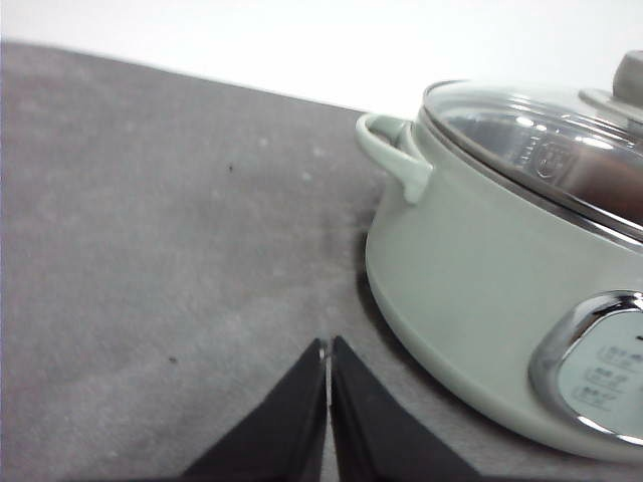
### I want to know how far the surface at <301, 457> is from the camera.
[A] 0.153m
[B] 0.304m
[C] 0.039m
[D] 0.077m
[D] 0.077m

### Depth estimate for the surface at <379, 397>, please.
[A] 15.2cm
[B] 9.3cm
[B] 9.3cm

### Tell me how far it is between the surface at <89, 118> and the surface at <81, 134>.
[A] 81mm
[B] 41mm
[B] 41mm

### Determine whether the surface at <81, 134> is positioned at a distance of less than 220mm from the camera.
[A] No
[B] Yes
[A] No

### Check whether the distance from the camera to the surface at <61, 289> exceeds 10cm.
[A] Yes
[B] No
[A] Yes

